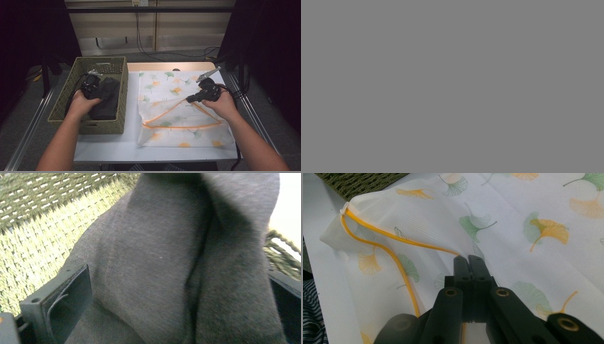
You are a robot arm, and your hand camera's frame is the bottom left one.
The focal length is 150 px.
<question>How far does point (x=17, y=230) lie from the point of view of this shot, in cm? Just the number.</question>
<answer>22</answer>
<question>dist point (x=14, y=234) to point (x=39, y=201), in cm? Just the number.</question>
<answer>6</answer>
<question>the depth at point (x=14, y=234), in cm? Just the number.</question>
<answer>21</answer>
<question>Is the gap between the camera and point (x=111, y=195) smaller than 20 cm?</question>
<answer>no</answer>
